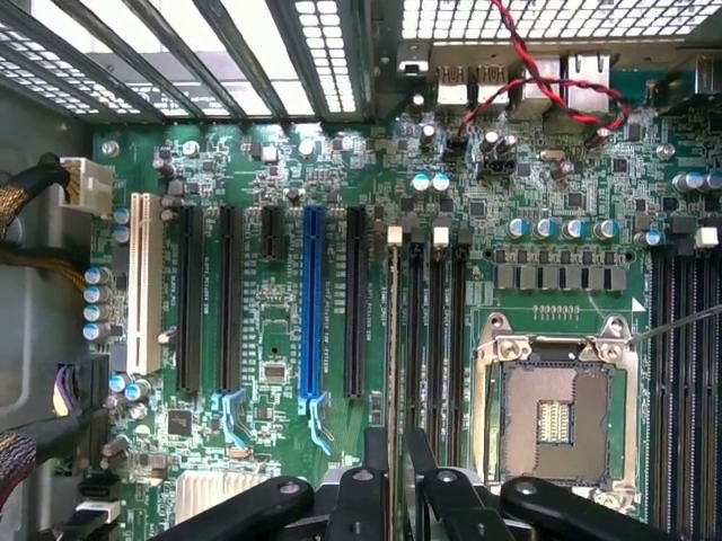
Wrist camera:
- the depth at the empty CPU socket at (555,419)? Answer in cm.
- 20.9 centimetres.
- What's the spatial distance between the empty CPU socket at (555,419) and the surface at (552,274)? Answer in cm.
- 6.9 centimetres.
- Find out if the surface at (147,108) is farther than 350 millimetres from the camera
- No.
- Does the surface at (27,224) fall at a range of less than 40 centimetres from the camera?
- Yes.
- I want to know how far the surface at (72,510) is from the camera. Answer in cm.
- 21.8 centimetres.
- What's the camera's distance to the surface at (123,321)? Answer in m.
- 0.222 metres.
